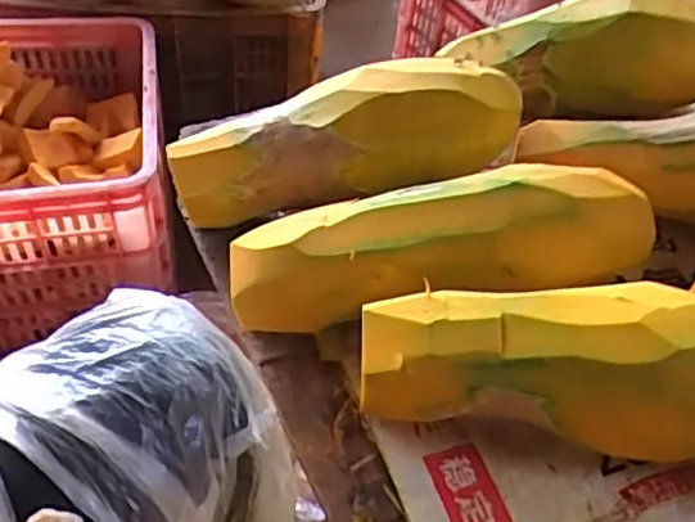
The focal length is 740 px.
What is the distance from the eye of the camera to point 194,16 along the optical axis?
1002mm

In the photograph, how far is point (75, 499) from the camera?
322mm

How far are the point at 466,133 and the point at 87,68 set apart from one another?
67.1 cm

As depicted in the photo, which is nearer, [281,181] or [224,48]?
[281,181]

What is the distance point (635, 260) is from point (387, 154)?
0.669 ft

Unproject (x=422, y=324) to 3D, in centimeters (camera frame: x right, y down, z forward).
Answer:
(4.8, 4.1, 47.5)

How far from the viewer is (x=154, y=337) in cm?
36.1

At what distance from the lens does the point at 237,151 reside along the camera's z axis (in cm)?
58.7

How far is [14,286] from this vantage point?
2.856 feet

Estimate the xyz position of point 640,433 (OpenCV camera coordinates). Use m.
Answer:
(0.187, 0.110, 0.471)

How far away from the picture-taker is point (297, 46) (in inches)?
41.07

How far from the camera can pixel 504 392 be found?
0.465 meters

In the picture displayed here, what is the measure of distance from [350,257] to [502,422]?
0.156 m

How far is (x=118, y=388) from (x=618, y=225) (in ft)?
1.199

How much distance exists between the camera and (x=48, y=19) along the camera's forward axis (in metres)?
0.978

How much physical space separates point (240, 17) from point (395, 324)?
0.659 metres

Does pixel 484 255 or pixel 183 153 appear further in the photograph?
pixel 183 153

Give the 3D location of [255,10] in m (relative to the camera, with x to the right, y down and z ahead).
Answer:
(-0.123, -0.333, 0.984)

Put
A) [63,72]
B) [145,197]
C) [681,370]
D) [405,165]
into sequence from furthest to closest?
1. [63,72]
2. [145,197]
3. [405,165]
4. [681,370]

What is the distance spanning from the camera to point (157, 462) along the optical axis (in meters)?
0.336

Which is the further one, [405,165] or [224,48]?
[224,48]

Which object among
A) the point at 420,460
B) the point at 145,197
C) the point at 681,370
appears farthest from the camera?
the point at 145,197

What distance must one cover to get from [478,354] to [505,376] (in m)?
0.021
